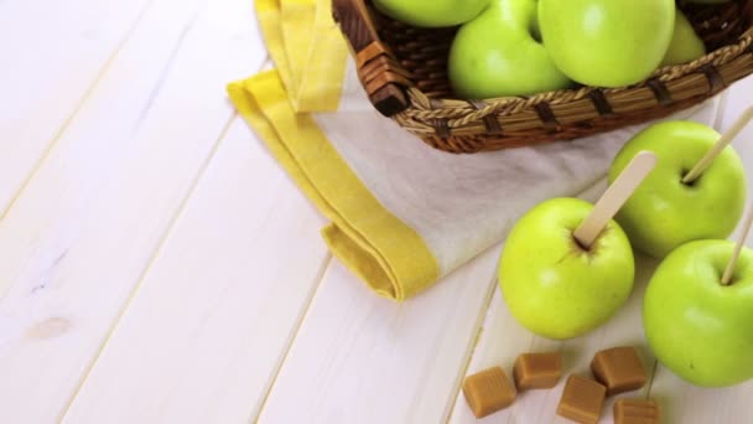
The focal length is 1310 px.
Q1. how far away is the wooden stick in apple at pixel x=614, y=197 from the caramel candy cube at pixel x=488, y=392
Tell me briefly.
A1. Somewhere around 4.8 in.

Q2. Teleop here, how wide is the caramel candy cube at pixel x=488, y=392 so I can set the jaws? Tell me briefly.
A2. 0.9 in wide.

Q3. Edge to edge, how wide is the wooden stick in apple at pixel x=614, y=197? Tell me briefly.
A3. About 0.4 in.

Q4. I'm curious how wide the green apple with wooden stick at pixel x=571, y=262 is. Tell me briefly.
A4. 2.7 in or so.

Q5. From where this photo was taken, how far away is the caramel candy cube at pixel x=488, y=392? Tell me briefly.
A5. I'd estimate 26.8 in.

